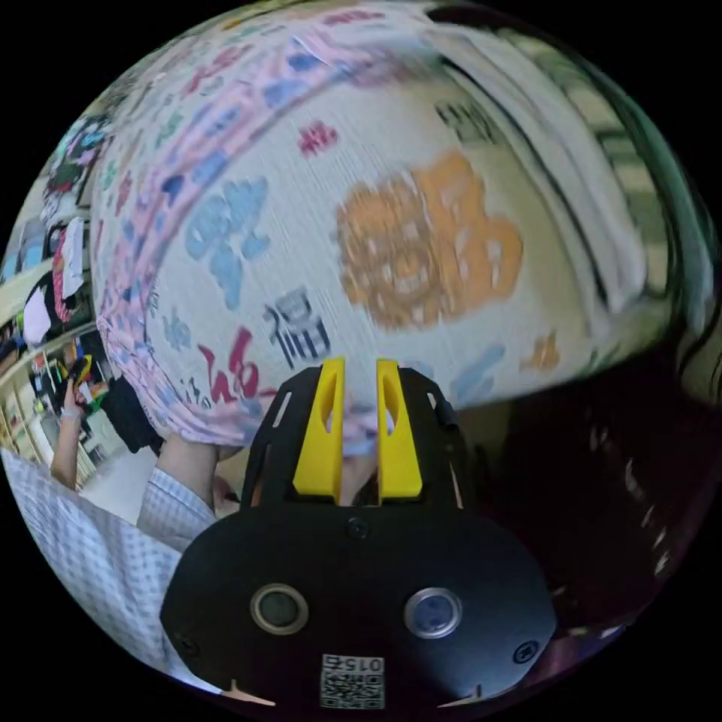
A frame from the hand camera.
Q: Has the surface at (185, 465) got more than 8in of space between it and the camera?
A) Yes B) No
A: A)
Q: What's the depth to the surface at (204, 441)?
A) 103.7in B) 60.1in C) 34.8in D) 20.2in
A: D)
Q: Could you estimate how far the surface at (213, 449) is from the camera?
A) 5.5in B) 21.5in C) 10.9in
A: B)
